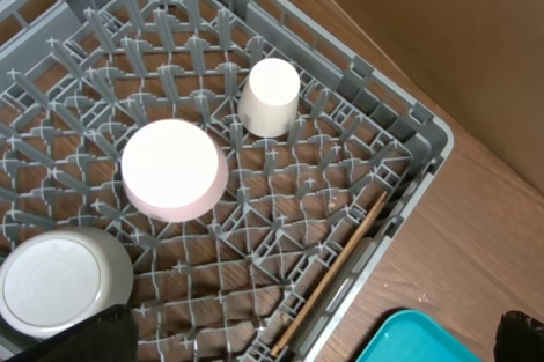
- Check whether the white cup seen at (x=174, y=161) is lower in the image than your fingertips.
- No.
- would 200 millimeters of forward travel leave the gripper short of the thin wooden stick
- yes
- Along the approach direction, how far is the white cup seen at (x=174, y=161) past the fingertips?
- The along-axis distance from the fingertips to the white cup seen at (x=174, y=161) works out to 303 millimeters.
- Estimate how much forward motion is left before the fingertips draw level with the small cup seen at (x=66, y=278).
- The approach-axis offset between the TCP and the small cup seen at (x=66, y=278) is 209 millimeters.
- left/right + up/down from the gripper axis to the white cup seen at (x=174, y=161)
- Aligning the claw with the white cup seen at (x=174, y=161) in the end effector's frame takes 153 millimeters left and 74 millimeters down.
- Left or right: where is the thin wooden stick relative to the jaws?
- Aligning the TCP with the thin wooden stick requires a shift to the right.
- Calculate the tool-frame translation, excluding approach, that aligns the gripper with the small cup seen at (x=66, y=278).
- The in-plane displacement from the gripper axis to the small cup seen at (x=66, y=278) amounts to 237 millimeters left and 155 millimeters down.
